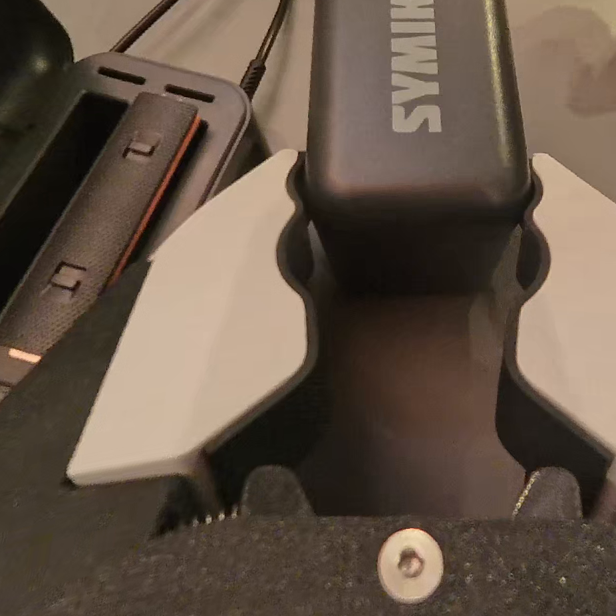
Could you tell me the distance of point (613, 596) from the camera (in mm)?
49

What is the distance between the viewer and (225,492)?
0.075m

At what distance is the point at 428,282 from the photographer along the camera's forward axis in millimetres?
140

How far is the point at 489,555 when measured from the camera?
53mm

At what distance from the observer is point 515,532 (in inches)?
2.13

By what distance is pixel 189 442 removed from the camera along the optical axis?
0.072 meters

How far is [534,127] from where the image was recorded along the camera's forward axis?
0.162m
